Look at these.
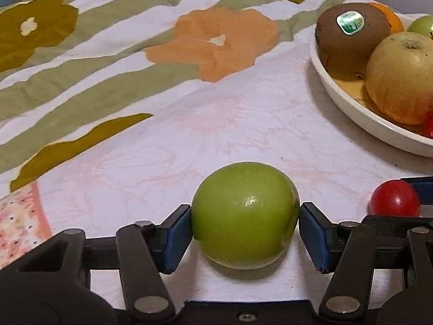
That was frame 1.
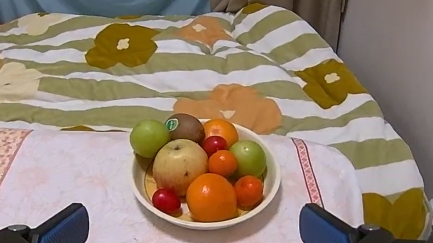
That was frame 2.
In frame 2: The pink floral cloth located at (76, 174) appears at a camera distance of 480 mm.
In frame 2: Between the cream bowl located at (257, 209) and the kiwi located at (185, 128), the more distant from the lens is the kiwi.
